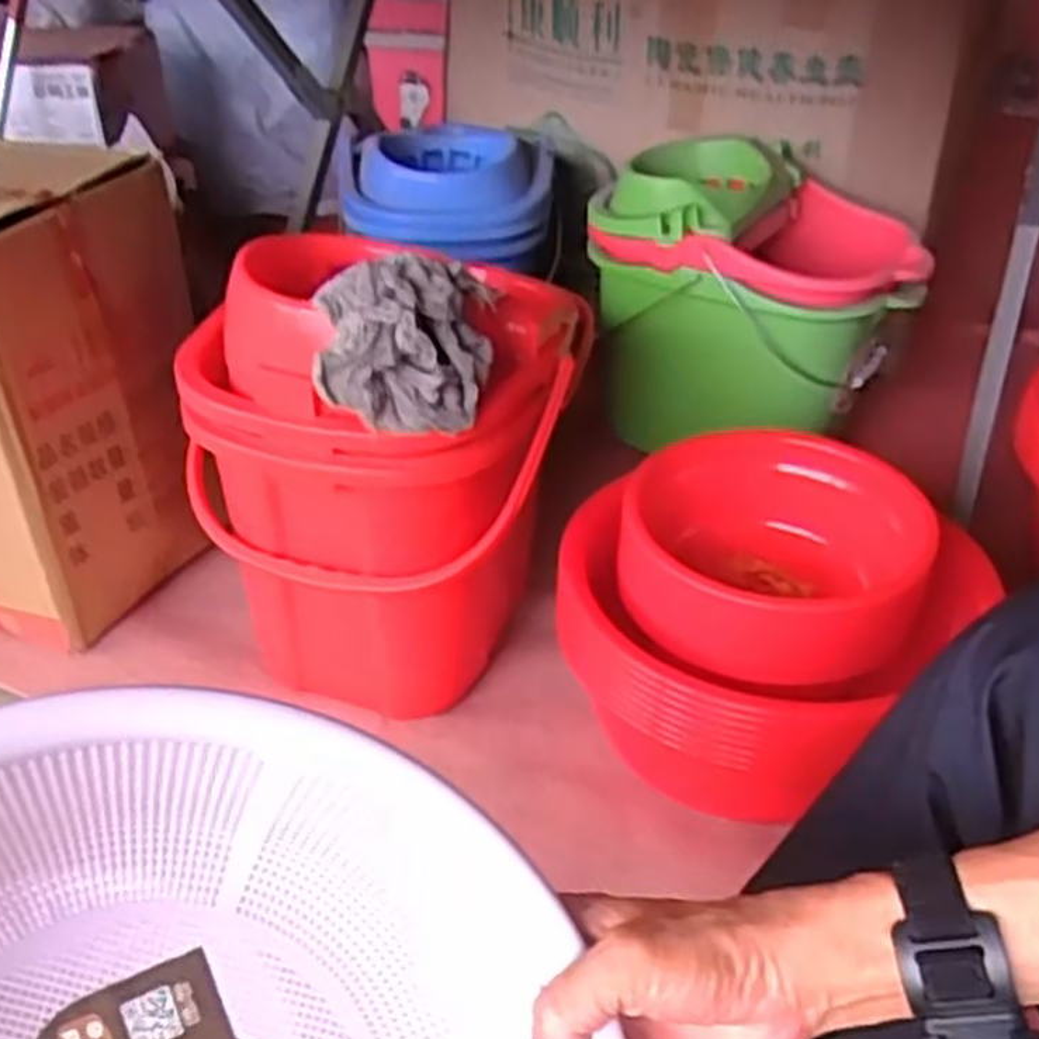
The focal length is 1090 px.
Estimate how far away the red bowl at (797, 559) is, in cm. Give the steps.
Opposite edges: (616, 555), (937, 555)
Actual size ~ 27.5 cm
Size in the image = 937 - 616 = 321 px
Depth = focal length * actual size / size in the image = 1090 * 27.5 / 321 = 93.4 cm
